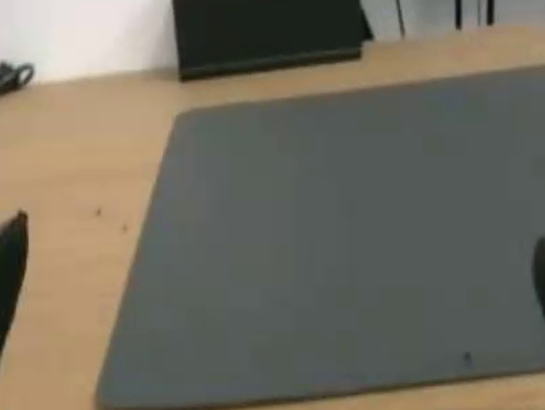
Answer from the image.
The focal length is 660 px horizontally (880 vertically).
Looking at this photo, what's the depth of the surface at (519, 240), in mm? roughly 294 mm
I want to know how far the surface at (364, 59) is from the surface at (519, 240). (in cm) roughly 44.9 cm
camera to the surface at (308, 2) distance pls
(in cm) roughly 71.2 cm
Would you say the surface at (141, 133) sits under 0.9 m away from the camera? yes
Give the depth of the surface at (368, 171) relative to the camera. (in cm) roughly 38.6 cm
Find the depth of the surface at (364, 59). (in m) roughly 0.723 m
